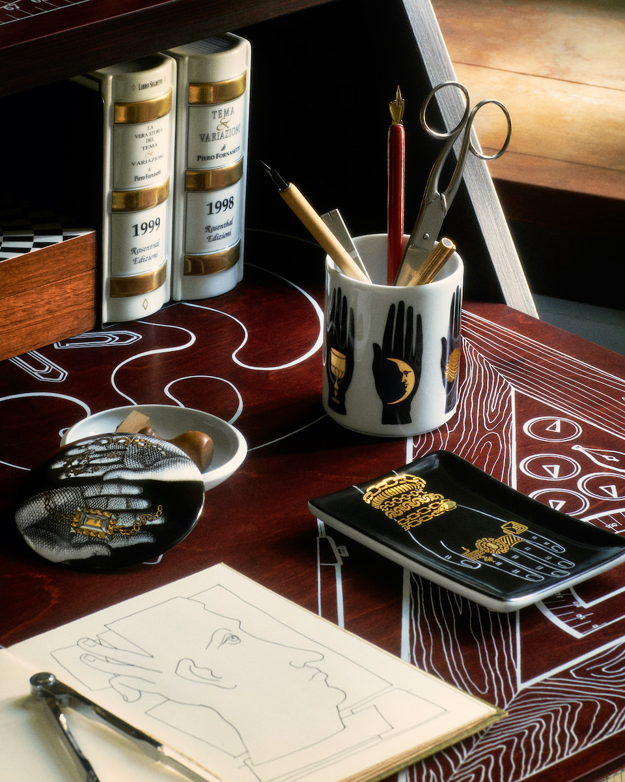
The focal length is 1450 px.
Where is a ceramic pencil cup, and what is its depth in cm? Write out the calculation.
Location: (391, 347)
Edge pixels: (385, 234), (391, 435)
Apparent span = sqrt((391 - 385)**2 + (435 - 234)**2) = 201 px
Real span ~ 12.3 cm
Distance from the camera = focal length * real span / apparent span = 1450 * 12.3 / 201 = 88.7 cm
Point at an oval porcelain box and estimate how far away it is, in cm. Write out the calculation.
Location: (111, 502)
Edge pixels: (15, 522), (203, 481)
Apparent span = sqrt((203 - 15)**2 + (522 - 481)**2) = 192 px
Real span ~ 10.3 cm
Distance from the camera = focal length * real span / apparent span = 1450 * 10.3 / 192 = 77.8 cm
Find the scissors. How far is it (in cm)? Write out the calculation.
Location: (432, 192)
Edge pixels: (403, 285), (468, 90)
Apparent span = sqrt((468 - 403)**2 + (285 - 90)**2) = 206 px
Real span ~ 12.6 cm
Distance from the camera = focal length * real span / apparent span = 1450 * 12.6 / 206 = 88.7 cm
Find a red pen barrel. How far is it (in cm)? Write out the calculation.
Location: (394, 199)
Edge pixels: (391, 284), (398, 122)
Apparent span = sqrt((398 - 391)**2 + (284 - 122)**2) = 162 px
Real span ~ 10.0 cm
Distance from the camera = focal length * real span / apparent span = 1450 * 10.0 / 162 = 89.5 cm
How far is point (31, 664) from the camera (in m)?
0.705
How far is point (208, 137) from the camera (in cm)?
100.9
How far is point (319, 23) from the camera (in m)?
1.069
